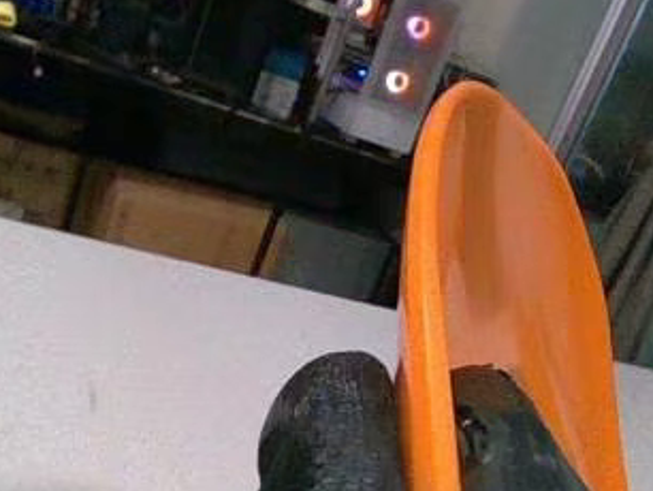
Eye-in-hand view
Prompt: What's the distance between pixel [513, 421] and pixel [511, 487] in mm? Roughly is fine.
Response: ~10 mm

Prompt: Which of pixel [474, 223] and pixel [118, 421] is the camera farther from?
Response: pixel [118, 421]

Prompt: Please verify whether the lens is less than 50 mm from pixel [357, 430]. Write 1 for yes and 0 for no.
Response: 0

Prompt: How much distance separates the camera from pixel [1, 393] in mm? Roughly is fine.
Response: ~442 mm

